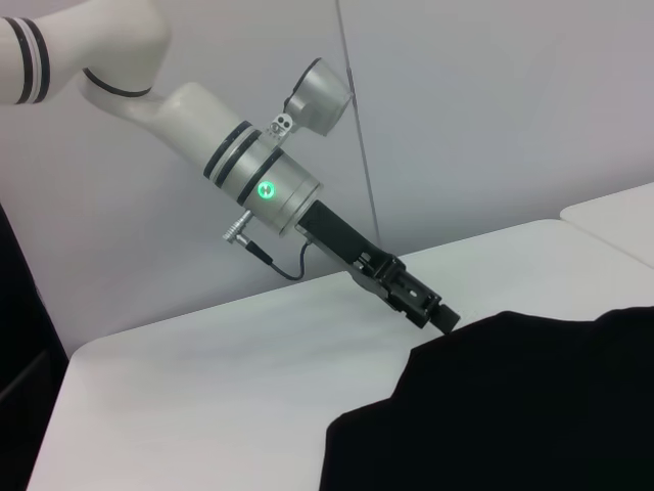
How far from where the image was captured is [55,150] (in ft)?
2.27

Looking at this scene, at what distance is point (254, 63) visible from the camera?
70.5 cm

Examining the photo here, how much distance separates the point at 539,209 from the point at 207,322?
1.515 ft

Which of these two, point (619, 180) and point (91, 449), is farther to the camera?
point (619, 180)

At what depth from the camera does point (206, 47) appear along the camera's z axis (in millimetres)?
687

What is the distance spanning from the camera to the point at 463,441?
439mm

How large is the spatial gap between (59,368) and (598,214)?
692 millimetres

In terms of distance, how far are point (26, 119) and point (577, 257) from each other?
0.61 m

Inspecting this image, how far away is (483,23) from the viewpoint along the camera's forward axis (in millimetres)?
727

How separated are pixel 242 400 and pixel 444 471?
0.20 metres

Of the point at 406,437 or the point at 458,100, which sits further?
the point at 458,100

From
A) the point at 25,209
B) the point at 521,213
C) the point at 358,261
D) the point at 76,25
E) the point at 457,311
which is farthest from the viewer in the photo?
the point at 521,213

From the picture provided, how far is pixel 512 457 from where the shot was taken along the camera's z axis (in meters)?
0.41

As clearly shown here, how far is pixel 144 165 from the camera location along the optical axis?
0.71 m

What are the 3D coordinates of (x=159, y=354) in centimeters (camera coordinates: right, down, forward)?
(-18.1, 11.2, 65.1)

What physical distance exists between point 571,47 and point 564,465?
0.54 m

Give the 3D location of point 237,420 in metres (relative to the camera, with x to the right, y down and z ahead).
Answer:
(-0.080, 0.145, 0.518)

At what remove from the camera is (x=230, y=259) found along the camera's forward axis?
2.556ft

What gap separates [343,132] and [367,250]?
302 millimetres

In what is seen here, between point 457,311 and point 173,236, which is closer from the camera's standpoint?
point 457,311

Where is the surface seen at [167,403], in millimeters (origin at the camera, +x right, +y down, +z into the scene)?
(-150, 141, 563)

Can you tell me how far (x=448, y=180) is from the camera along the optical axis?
80.3 centimetres

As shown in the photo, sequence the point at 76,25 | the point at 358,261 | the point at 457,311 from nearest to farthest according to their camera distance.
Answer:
the point at 76,25
the point at 358,261
the point at 457,311
